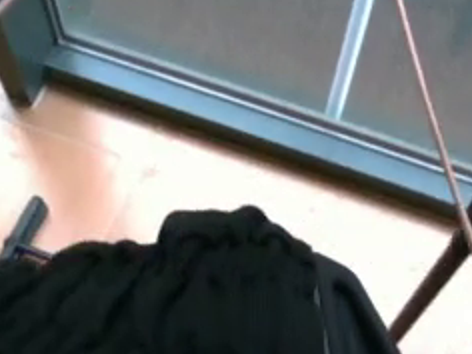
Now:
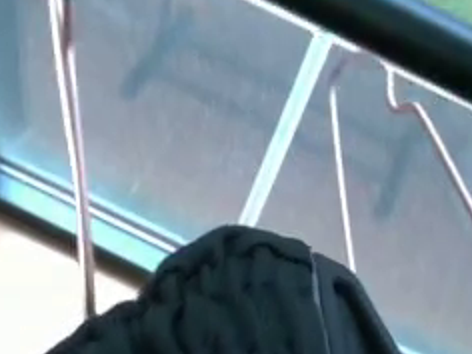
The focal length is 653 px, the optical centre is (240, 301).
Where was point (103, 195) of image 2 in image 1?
[172, 60]
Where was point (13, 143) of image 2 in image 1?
[79, 21]
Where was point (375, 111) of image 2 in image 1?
out of view
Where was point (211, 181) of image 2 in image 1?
[270, 13]
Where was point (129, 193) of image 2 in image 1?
[193, 47]
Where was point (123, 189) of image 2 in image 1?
[187, 44]
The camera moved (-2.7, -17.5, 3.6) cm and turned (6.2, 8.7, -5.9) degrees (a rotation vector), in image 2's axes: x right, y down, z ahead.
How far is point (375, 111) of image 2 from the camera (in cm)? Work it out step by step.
Match in image 1: out of view, so can't triangulate
Depth: about 93.3 cm
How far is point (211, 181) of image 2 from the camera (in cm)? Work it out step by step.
Match in image 1: (270, 13)
Lens distortion: small
Corrected for the turn = (270, 13) rotated by (-6.2, -8.7, 5.9) degrees = (196, 93)
Shift in y = 93 - 181 = -88 px
Pixels from centre = 93 - 301 = -208 px
Depth = (focal length * move down - pixels from centre * move ahead) / shift = (653 * (-17.5) - (-208) * 3.6) / (-88) = (-11427.5 - (-748.8)) / (-88) = -10678.7 / (-88) = 121.3 cm
